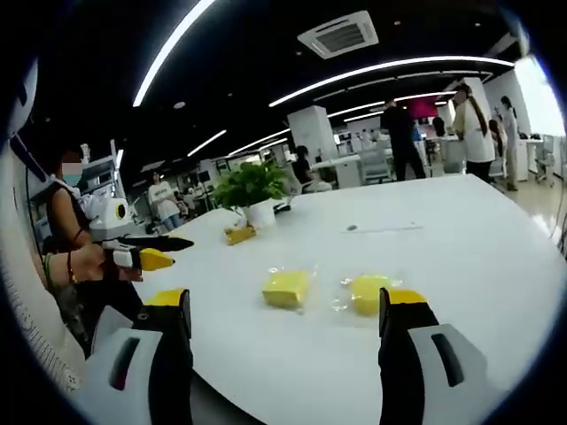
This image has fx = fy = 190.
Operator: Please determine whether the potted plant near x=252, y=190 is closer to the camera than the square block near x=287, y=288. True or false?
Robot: false
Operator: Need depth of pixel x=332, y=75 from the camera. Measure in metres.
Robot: 3.117 metres
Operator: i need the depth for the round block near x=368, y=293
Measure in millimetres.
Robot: 271 millimetres
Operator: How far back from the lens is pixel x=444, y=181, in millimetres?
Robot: 723 millimetres
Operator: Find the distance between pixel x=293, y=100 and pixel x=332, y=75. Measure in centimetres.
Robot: 176.3 centimetres
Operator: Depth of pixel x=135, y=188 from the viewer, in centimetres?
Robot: 468.1 centimetres
